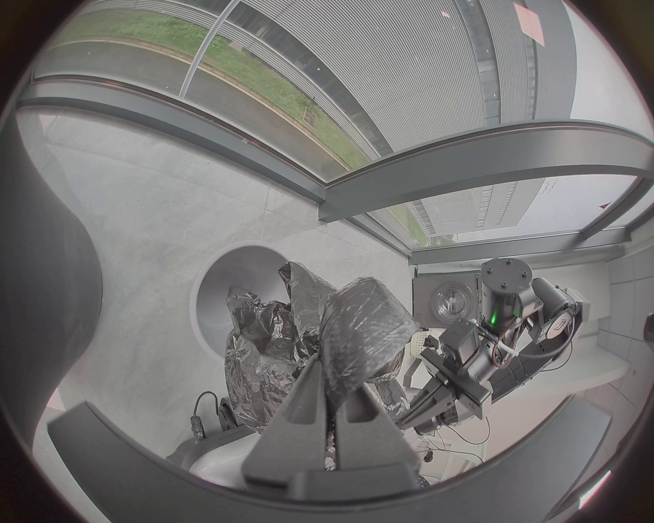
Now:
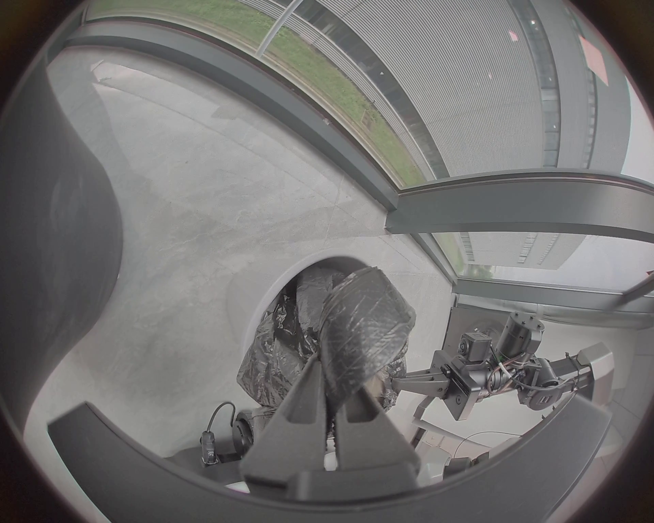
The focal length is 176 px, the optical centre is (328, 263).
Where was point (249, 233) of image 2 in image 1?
[196, 247]
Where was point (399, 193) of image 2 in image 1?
[326, 186]
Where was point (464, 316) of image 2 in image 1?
[426, 284]
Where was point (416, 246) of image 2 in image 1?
[356, 229]
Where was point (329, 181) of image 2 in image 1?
[257, 190]
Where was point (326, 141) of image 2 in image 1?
[247, 158]
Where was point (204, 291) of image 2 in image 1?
[170, 299]
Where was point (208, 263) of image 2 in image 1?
[168, 276]
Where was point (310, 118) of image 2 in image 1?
[230, 142]
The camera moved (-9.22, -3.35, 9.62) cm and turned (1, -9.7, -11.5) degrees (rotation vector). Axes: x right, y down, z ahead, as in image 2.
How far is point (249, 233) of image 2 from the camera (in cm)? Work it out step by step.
In image 1: (196, 247)
Lens distortion: too large to triangulate
Estimated depth ≈ 34.4 cm
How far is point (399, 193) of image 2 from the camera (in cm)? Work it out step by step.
In image 1: (326, 186)
Lens distortion: too large to triangulate
Estimated depth ≈ 62.1 cm
